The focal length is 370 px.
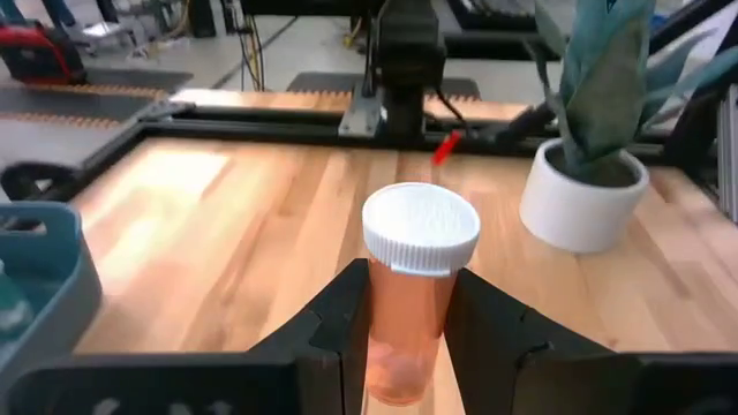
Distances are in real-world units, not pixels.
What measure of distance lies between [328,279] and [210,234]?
13.5cm

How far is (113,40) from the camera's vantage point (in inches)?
132.65

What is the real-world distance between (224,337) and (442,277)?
24.9 cm

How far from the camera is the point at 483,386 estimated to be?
74 mm

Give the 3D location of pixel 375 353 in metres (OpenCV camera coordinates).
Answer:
(0.001, 0.037, 0.097)

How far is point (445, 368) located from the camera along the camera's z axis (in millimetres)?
261

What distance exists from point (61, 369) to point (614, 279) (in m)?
0.381

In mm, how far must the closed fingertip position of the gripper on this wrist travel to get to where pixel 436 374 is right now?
179

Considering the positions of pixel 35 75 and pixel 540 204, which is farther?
pixel 35 75

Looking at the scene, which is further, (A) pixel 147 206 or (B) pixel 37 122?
(B) pixel 37 122

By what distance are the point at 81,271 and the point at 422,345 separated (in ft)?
0.933

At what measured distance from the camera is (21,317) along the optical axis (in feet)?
0.914

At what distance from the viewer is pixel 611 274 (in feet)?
1.081

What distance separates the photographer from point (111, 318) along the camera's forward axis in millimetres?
293

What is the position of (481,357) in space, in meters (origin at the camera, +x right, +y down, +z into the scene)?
(0.022, 0.030, 0.075)

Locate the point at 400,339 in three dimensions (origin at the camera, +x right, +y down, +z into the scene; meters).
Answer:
(0.007, 0.032, 0.093)

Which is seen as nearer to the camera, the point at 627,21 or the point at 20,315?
the point at 627,21

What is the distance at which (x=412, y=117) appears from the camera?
479 millimetres

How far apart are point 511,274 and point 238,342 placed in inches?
9.19

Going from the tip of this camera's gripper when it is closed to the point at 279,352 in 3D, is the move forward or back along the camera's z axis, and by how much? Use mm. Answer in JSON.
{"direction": "back", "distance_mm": 52}

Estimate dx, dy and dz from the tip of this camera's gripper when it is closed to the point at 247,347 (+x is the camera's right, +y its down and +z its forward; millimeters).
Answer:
(-102, 82, 165)

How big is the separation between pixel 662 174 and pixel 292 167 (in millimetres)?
459

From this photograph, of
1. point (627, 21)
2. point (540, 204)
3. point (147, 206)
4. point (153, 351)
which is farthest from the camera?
point (147, 206)

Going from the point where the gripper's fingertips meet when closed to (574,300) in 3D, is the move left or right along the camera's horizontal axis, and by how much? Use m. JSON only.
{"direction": "right", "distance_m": 0.158}

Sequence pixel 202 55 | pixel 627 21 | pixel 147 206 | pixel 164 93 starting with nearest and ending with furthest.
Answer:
pixel 627 21 < pixel 147 206 < pixel 164 93 < pixel 202 55

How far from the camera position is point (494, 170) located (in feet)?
1.514

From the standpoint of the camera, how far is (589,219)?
0.329 meters
